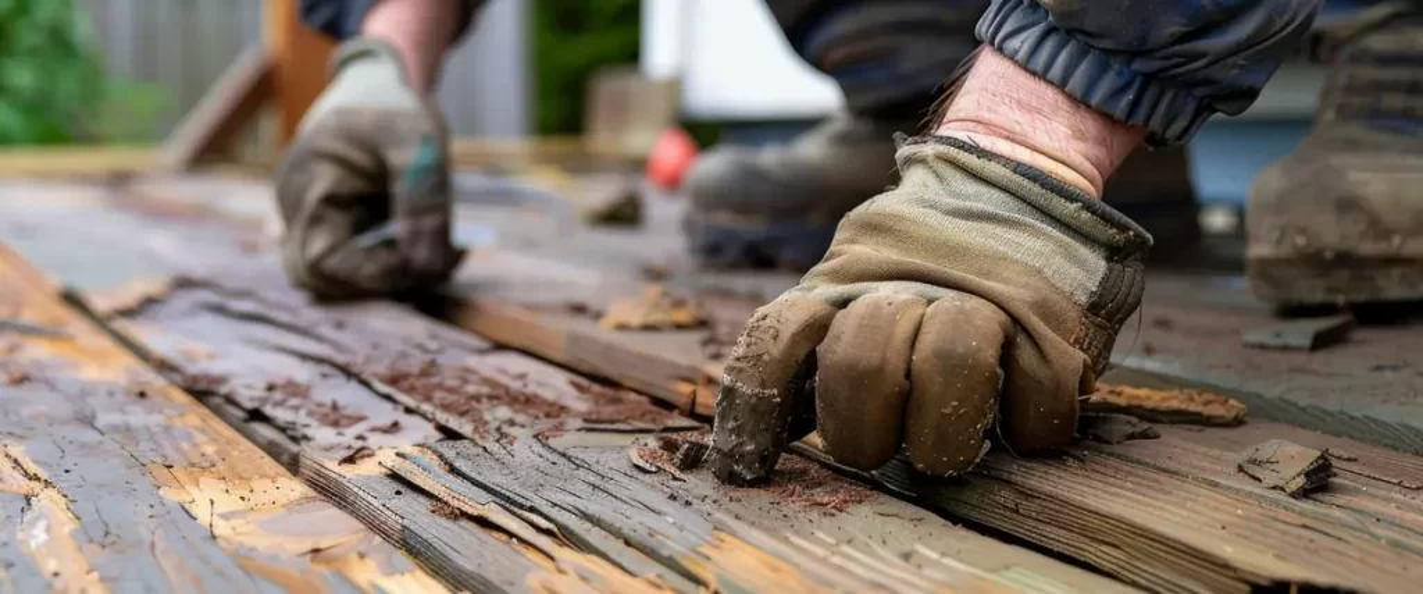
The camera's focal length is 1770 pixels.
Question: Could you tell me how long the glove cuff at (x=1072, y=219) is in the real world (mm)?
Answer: 112

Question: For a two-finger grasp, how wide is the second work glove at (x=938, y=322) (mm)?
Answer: 107

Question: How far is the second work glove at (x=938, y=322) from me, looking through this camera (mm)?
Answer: 633

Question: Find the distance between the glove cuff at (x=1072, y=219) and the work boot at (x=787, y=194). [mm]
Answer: 502

